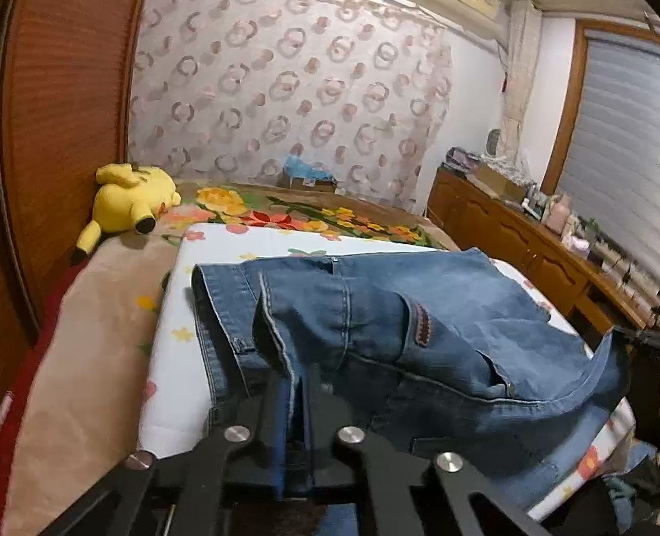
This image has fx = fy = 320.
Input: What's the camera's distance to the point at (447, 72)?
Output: 198.5 centimeters.
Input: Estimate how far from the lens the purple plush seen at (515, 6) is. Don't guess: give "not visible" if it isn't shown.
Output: not visible
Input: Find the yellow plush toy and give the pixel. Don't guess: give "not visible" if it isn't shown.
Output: (128, 197)
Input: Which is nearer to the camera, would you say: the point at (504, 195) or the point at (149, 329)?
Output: The point at (149, 329).
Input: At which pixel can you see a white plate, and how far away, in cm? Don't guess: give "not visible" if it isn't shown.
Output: not visible
